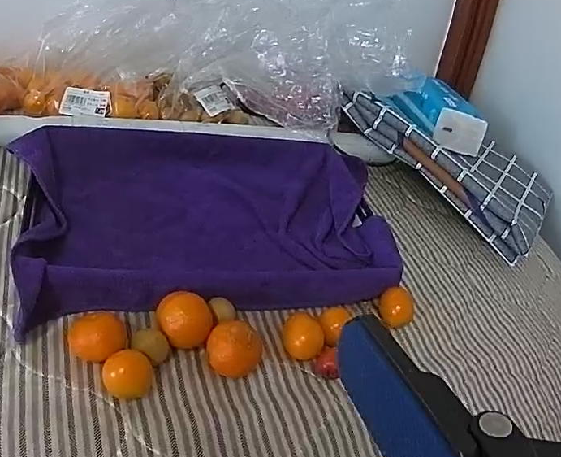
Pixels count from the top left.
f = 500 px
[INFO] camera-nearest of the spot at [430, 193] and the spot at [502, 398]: the spot at [502, 398]
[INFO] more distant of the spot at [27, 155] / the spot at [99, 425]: the spot at [27, 155]
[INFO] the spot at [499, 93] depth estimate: 793 mm
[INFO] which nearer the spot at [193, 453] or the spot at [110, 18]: the spot at [193, 453]
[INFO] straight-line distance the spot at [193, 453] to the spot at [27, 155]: 308 mm
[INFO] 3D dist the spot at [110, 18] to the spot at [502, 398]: 599 mm
